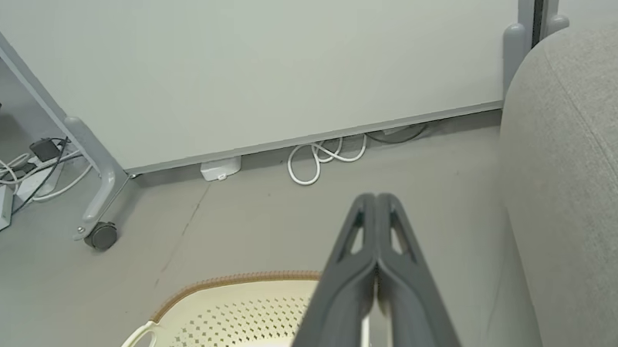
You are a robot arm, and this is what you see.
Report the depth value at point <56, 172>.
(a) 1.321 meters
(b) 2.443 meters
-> a
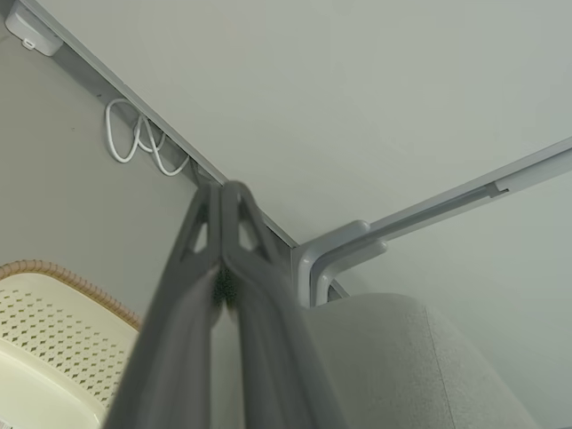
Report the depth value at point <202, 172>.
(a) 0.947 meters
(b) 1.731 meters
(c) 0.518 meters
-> a
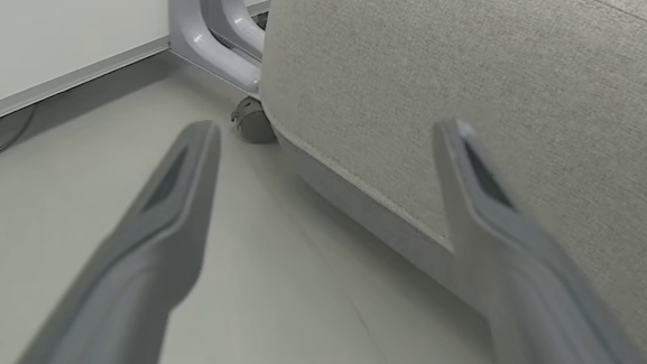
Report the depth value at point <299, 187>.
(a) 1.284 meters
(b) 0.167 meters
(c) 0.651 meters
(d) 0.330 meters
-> c
